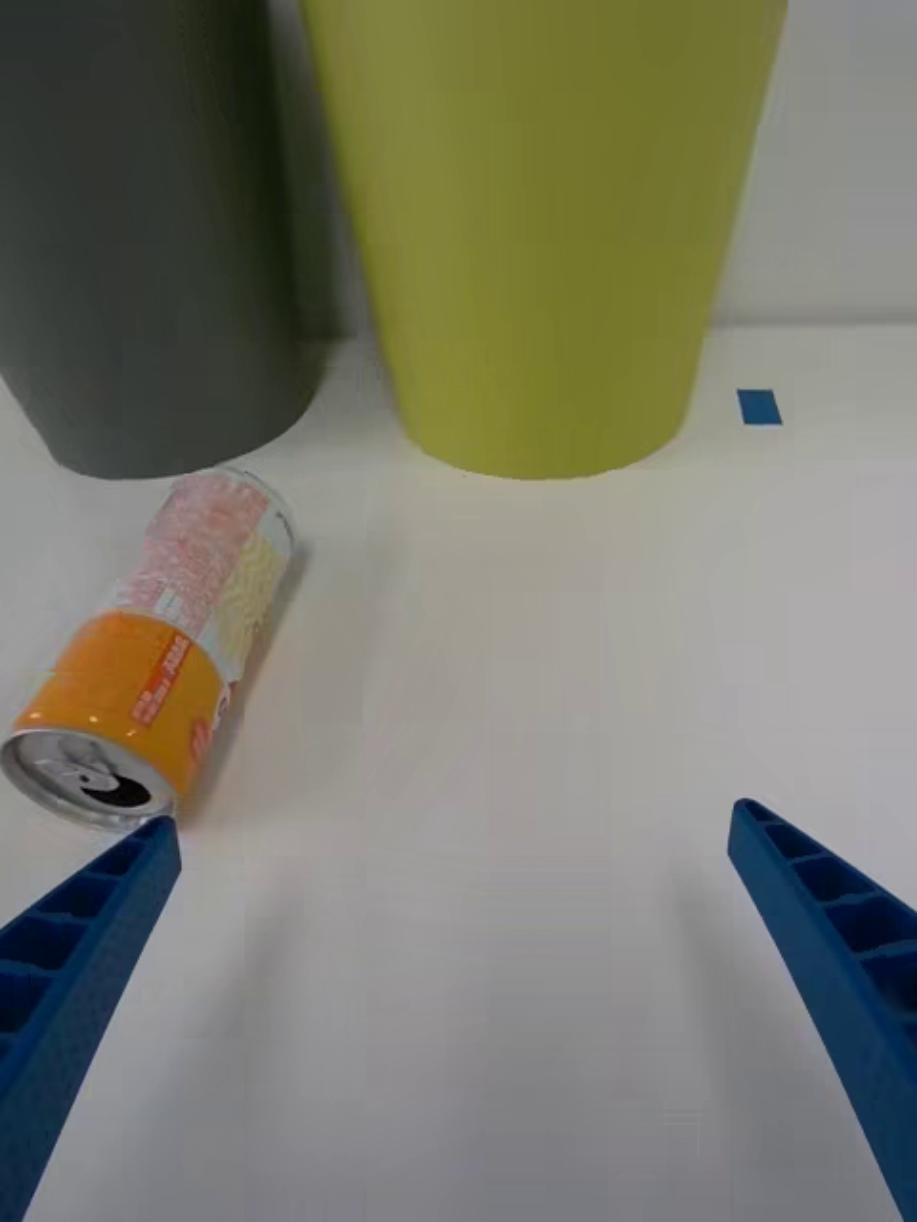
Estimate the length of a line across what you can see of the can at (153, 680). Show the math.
Actual size: about 13.5 cm
Endpoints: (64, 814), (276, 496)
Size in pixels = sqrt((276 - 64)^2 + (814 - 496)^2) = 382 px
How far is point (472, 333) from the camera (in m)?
0.313
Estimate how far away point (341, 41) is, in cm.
25.8
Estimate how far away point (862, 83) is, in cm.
38.1
